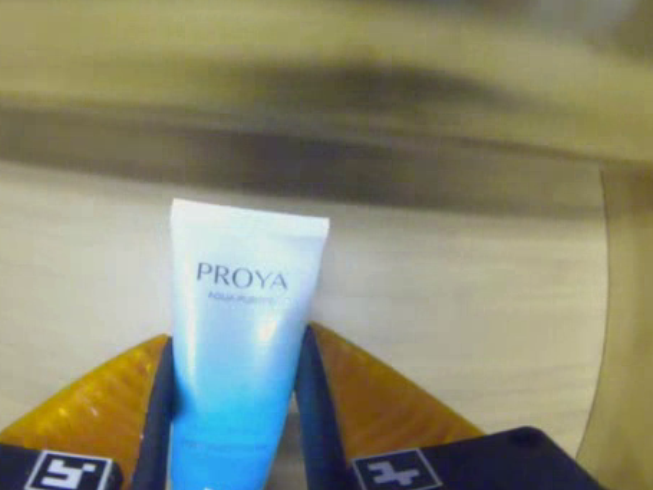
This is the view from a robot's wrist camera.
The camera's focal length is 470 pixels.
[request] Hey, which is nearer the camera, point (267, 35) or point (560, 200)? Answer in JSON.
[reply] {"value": "point (267, 35)"}
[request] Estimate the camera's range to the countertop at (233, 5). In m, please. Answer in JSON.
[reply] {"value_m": 0.155}
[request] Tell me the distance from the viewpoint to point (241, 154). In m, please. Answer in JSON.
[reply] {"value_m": 0.267}
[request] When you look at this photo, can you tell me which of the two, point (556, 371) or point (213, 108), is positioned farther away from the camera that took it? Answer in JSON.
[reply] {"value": "point (556, 371)"}
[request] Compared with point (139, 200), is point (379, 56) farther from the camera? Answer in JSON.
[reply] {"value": false}
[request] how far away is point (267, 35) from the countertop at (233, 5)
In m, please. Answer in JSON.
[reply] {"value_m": 0.023}
